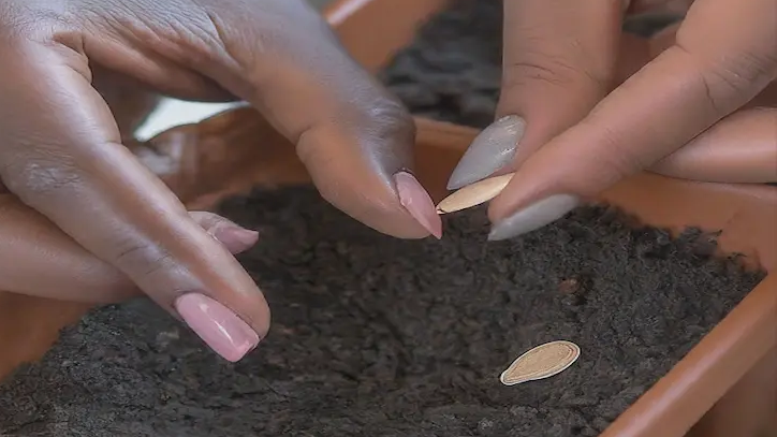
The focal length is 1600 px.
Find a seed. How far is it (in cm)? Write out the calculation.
Position in the image: (541, 362)
Edge pixels: (500, 379), (580, 348)
Span in the image = √((580 − 500)² + (379 − 348)²) = 86 px
True span ≈ 1.6 cm
Depth = focal length × true span ÷ span in the image = 1600 × 1.6 ÷ 86 = 29.8 cm
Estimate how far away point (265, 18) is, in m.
0.342
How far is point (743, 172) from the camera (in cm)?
29.7
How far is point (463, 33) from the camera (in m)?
0.437
